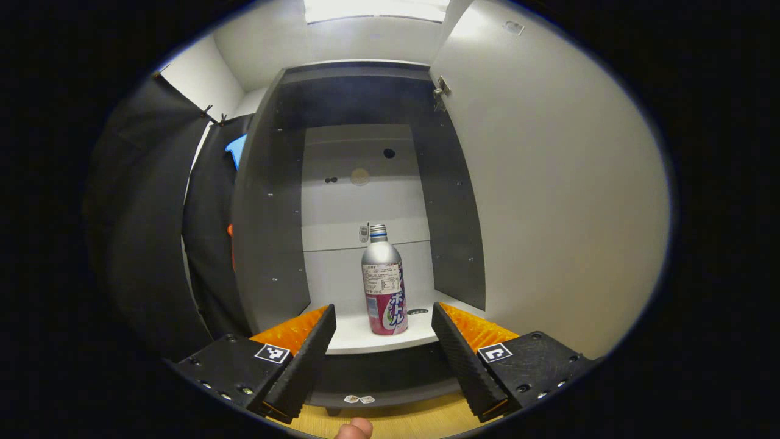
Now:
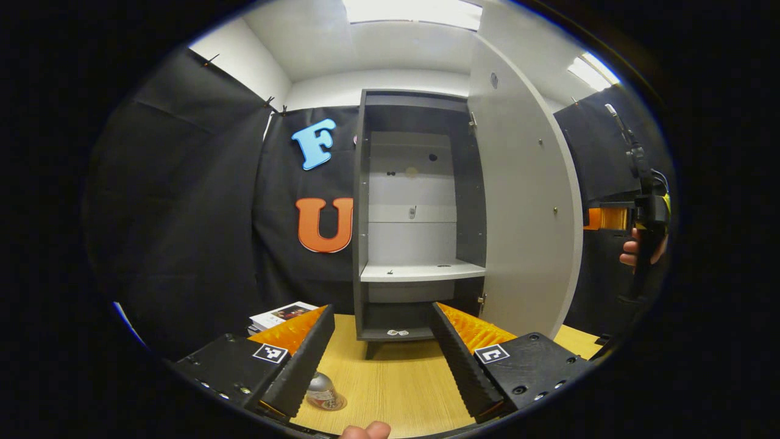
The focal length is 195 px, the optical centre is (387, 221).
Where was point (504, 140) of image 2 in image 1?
[498, 95]
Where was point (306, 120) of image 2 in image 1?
[243, 128]
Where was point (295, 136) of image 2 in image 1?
[229, 148]
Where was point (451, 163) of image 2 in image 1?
[416, 158]
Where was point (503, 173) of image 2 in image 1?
[507, 150]
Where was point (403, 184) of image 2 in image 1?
[349, 193]
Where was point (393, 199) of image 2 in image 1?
[337, 216]
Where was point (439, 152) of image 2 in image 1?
[398, 145]
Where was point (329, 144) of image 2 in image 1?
hidden
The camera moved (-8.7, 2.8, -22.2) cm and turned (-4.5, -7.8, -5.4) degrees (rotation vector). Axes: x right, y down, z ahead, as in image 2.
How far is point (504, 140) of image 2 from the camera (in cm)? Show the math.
Match in image 1: (498, 95)
Lens distortion: too large to triangulate
Depth by eye ≈ 36.0 cm
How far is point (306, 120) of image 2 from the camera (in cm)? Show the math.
Match in image 1: (243, 128)
Lens distortion: too large to triangulate
Depth by eye ≈ 93.1 cm
